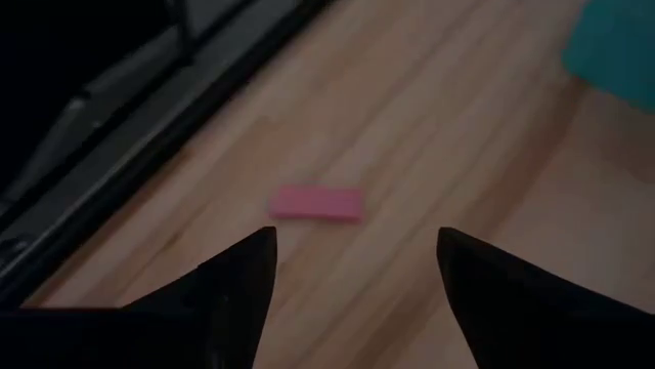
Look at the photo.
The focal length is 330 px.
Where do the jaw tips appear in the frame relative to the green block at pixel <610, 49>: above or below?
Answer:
below
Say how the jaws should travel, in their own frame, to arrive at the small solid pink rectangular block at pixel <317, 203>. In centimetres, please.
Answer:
2.2 centimetres to the left, 5.9 centimetres down, 17.7 centimetres forward
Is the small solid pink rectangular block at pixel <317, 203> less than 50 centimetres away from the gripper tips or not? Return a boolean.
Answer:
true
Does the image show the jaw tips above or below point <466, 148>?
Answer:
below
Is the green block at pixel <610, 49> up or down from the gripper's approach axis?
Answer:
up
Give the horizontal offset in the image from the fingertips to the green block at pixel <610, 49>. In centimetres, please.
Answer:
22.0 centimetres to the right
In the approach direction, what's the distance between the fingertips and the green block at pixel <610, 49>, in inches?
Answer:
7.7 inches
